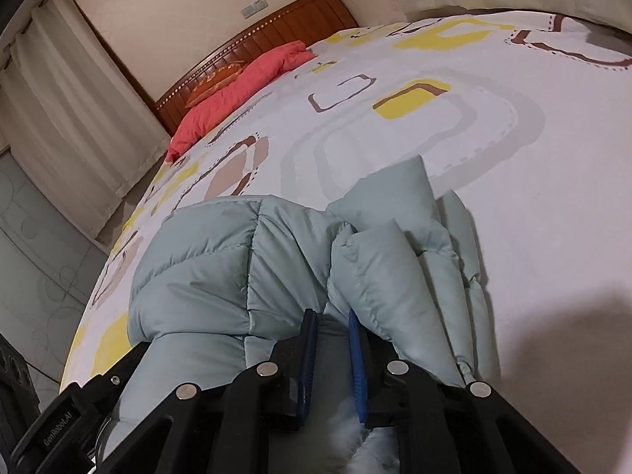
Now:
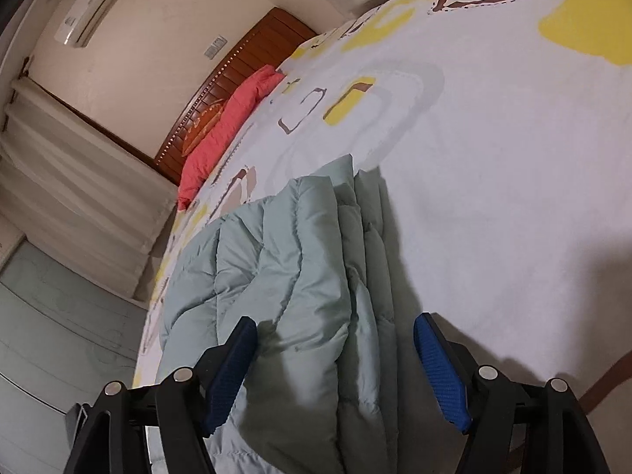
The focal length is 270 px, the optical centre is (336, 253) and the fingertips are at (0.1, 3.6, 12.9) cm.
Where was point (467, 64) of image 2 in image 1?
[566, 112]
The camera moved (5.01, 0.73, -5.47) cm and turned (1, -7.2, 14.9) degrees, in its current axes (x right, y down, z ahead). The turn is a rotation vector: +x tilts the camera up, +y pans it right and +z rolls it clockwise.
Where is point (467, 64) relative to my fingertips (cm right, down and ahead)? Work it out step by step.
Match in image 1: (566, 112)
Lens distortion: too large to triangulate
Depth by eye: about 16.1 cm
Right of the camera: about 10.8 cm
Down from the camera: about -15.6 cm
Offset = (right, down, depth) - fingertips = (10.8, -15.6, 16.1) - (0.1, 3.6, 12.9) = (10.7, -19.2, 3.2) cm
If I closed now, would that point be between the fingertips? no
